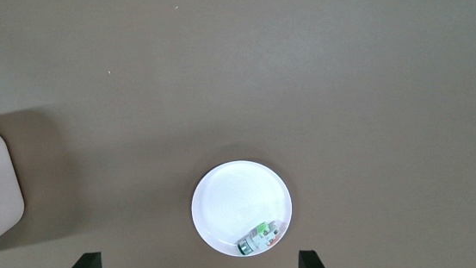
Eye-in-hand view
- Give me the width of the pink plate, please. Answer in centimetres. Tell me briefly.
- Maybe 18.7cm.
- What's the range from the camera to the pink plate (centimetres)? Tell me briefly.
- I'd say 62.8cm.
